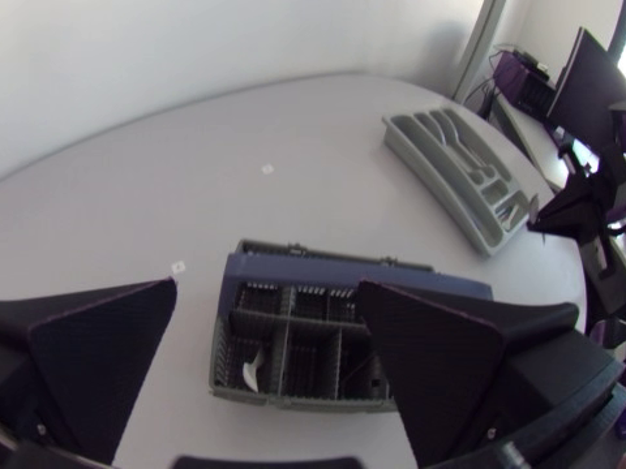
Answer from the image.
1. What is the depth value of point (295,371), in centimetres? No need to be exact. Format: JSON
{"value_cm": 34}
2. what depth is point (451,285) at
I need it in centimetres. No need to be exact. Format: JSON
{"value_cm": 19}
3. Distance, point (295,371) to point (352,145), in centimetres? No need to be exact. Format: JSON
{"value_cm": 45}
